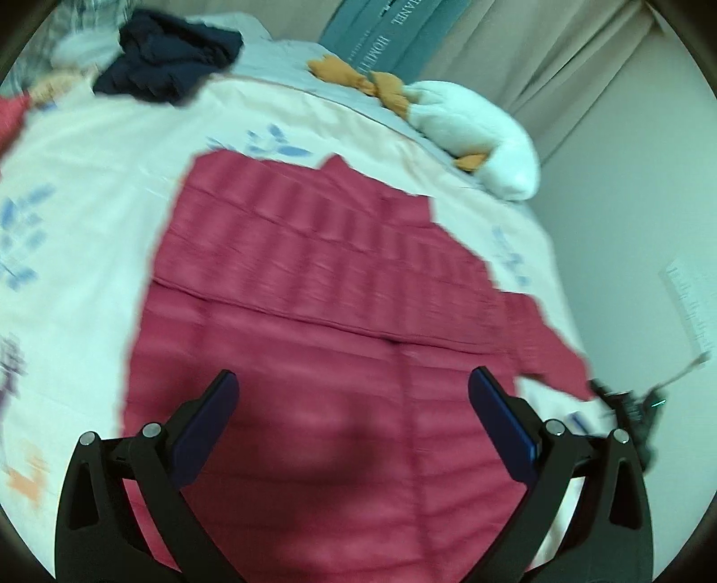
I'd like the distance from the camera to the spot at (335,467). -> 159 millimetres
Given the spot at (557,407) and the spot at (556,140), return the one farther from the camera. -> The spot at (556,140)
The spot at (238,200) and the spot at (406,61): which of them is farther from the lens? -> The spot at (406,61)
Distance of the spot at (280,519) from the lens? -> 123 millimetres
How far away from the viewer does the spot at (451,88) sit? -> 581 millimetres
